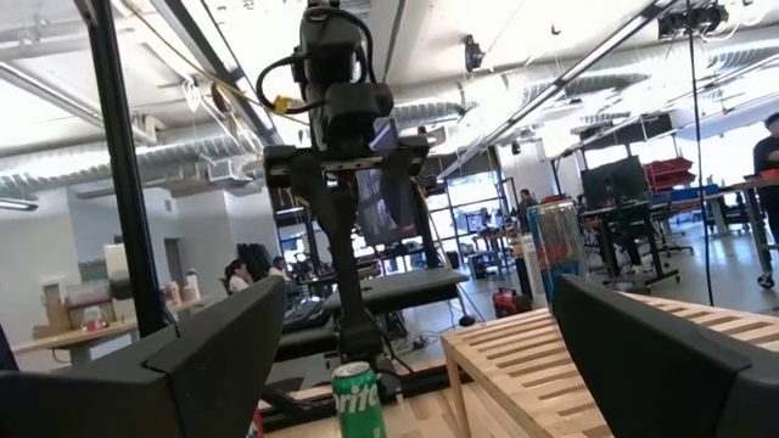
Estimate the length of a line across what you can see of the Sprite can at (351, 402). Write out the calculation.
Physical size ≈ 6.4 cm
Edges: (335, 405), (379, 398)
Size in the image = √((379 - 335)² + (405 - 398)²) = 45 px
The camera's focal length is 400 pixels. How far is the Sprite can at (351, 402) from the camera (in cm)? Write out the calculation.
Depth = focal length × physical size / size in the image = 400 × 6.4 / 45 = 56.9 cm
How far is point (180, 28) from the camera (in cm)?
260.9
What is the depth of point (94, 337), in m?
2.046
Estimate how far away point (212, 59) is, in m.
2.980
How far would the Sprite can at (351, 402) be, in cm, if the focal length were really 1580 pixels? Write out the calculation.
Depth = focal length × physical size / size in the image = 1580 × 6.4 / 45 = 224.7 cm
